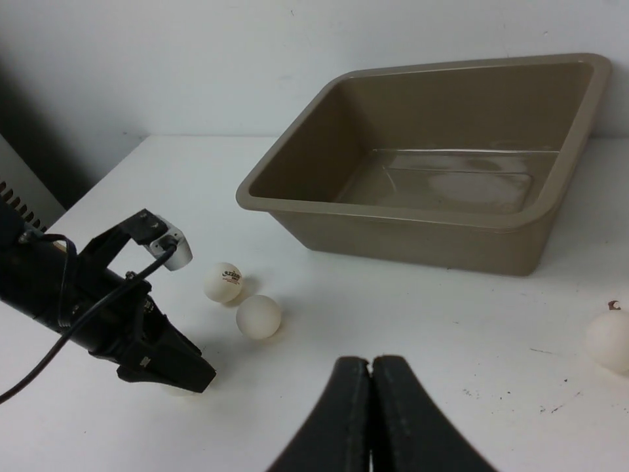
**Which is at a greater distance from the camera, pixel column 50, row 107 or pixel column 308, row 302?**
pixel column 50, row 107

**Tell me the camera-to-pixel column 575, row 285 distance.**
0.453 meters

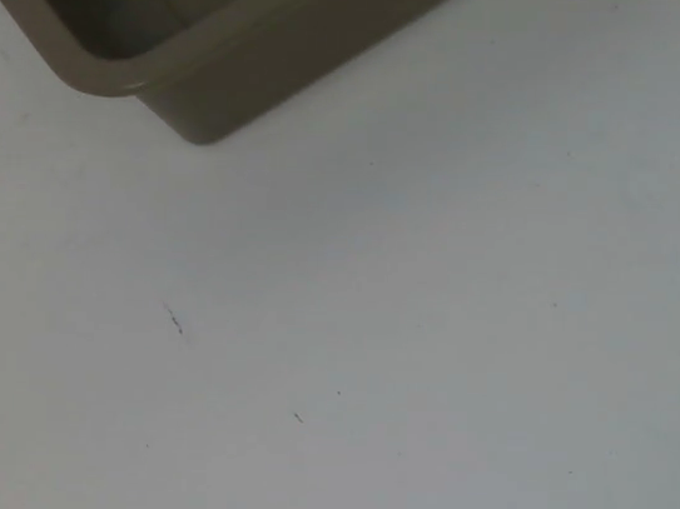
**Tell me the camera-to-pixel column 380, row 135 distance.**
0.507 meters

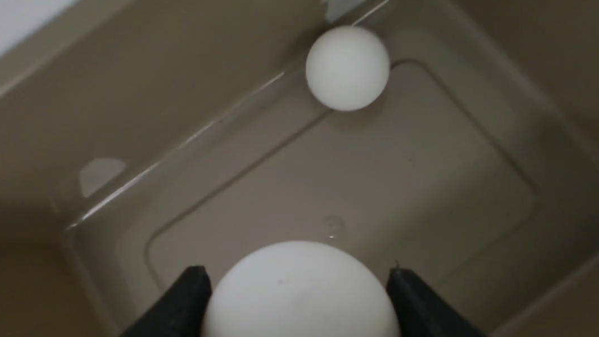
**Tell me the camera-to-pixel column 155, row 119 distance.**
0.240 meters

